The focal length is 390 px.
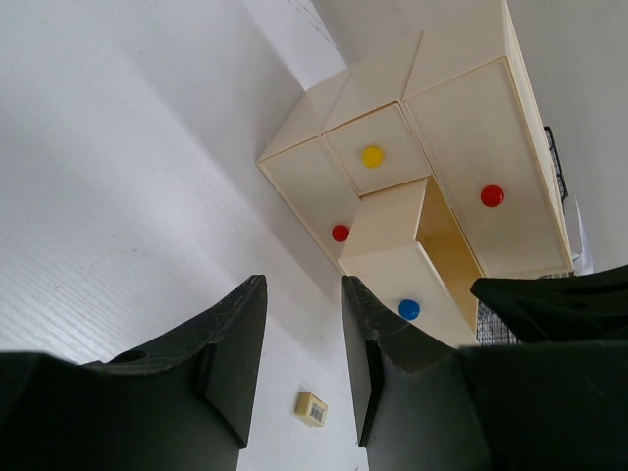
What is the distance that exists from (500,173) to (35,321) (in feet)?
1.134

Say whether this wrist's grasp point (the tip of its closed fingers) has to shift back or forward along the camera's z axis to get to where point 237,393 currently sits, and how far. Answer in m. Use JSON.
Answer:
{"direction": "back", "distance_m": 0.051}

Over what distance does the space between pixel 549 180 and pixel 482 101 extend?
0.132 m

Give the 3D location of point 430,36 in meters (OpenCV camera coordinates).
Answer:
(0.111, -0.199, 0.371)

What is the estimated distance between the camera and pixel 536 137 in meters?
0.320

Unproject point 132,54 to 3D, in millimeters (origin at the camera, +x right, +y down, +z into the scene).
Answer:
(-146, -148, 301)

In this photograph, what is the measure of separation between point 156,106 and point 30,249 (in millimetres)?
149

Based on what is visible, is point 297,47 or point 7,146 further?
point 297,47

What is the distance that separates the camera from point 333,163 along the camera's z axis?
1.194 feet

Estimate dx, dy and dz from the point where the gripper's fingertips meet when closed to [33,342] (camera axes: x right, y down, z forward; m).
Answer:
(-0.152, 0.041, 0.063)

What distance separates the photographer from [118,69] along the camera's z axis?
0.288 meters

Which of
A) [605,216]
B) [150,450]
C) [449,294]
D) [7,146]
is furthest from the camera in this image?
[605,216]

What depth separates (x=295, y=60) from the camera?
1.629 feet

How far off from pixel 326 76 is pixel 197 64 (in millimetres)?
249

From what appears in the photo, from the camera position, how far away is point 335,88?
42.3cm

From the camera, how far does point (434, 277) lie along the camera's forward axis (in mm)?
310

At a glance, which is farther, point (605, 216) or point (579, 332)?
point (605, 216)

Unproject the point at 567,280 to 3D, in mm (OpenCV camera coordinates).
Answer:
(185, 29, 281)

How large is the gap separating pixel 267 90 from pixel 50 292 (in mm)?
307

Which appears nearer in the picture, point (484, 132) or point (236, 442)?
point (236, 442)

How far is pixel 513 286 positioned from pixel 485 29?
0.675ft

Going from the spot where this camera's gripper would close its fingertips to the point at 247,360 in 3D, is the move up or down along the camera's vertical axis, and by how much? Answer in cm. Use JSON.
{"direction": "down", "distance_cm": 1.9}

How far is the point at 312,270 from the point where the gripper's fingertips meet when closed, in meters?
0.287

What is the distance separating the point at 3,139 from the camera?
220 millimetres

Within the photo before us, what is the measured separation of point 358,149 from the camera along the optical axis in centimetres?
34.5

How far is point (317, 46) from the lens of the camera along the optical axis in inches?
21.76

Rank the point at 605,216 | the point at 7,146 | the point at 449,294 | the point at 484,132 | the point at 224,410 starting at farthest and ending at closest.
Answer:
the point at 605,216 > the point at 449,294 > the point at 484,132 > the point at 7,146 > the point at 224,410
